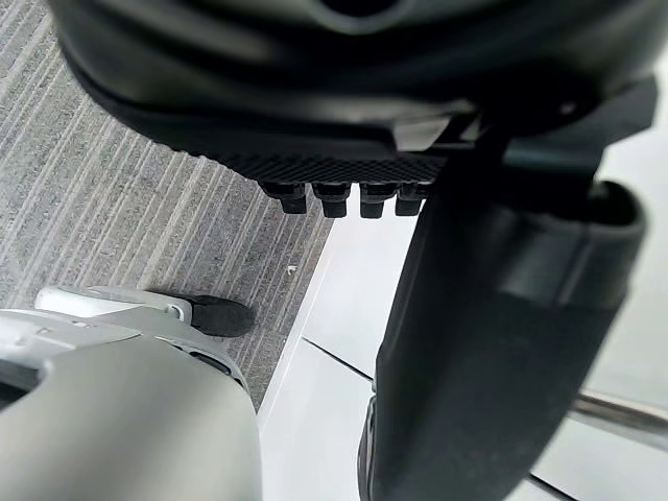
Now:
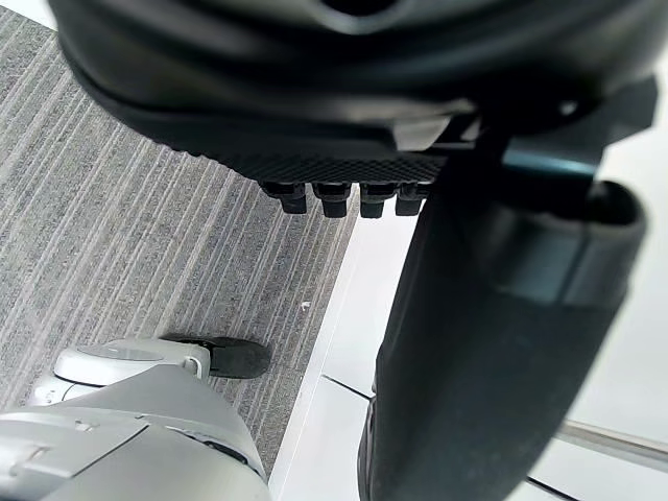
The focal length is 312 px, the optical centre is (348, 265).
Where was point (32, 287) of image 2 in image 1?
[14, 236]
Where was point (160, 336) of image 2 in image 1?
[142, 289]
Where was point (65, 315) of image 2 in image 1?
[47, 265]
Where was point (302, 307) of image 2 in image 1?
[287, 271]
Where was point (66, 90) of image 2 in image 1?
[47, 33]
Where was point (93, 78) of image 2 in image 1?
on the gripper
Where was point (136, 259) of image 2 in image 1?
[117, 212]
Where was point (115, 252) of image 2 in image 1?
[96, 204]
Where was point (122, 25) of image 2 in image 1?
on the gripper
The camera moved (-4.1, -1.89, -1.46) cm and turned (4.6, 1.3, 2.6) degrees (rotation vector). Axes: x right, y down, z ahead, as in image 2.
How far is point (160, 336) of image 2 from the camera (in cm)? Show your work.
In image 1: (142, 289)
Lens distortion: small
With the camera's turn undone = (142, 289) rotated by (-4.6, -1.3, -2.6) degrees = (131, 325)
Disparity in x = 131 - 160 = -29 px
Pixels from centre = 131 - 348 = -217 px
Depth = (focal length * move right - pixels from centre * move ahead) / disparity = (312 * (-4.1) - (-217) * (-1.46)) / (-29) = (-1279.2 - 316.82) / (-29) = -1596.02 / (-29) = 55.0 cm
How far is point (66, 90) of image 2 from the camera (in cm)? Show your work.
In image 1: (47, 33)
Lens distortion: too large to triangulate
Depth ~ 54.5 cm
